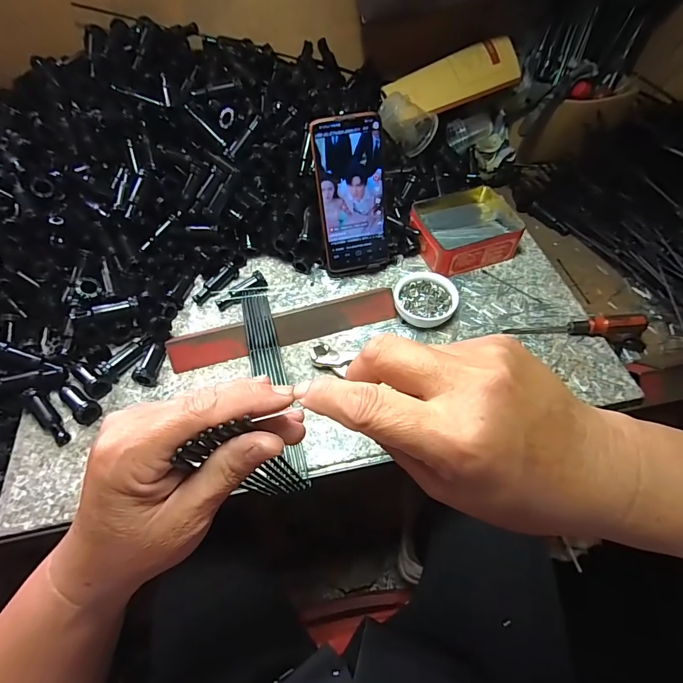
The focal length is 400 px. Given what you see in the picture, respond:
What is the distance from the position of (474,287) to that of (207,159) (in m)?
0.38

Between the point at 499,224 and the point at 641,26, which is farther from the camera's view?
the point at 641,26

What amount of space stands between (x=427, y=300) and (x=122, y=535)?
1.282 ft

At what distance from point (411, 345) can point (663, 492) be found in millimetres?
116

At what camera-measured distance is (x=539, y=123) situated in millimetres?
655

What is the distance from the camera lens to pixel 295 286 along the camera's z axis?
20.23 inches

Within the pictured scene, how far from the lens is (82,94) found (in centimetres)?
50.8

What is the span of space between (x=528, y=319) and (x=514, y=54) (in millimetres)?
449

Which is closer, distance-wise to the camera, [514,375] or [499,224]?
[514,375]

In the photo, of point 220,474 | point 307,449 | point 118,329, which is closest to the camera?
point 220,474

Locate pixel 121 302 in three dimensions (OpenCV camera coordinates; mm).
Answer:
(-242, -43, 437)

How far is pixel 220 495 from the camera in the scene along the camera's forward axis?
7.09 inches

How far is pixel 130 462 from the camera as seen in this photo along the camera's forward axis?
16.2 cm

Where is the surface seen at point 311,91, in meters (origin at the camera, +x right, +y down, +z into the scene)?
(-0.041, -0.344, 0.548)

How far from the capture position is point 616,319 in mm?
453

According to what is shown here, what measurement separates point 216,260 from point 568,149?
23.41 inches

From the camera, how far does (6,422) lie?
1.339 feet

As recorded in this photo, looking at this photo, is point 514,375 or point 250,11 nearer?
point 514,375

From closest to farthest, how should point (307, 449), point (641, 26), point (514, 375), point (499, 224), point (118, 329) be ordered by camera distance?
point (514, 375) < point (307, 449) < point (118, 329) < point (499, 224) < point (641, 26)

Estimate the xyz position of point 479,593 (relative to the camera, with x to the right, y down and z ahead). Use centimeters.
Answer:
(15.4, 28.1, 44.3)

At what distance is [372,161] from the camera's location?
1.459 ft

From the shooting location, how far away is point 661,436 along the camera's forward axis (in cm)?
17.1

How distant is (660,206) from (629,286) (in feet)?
0.38
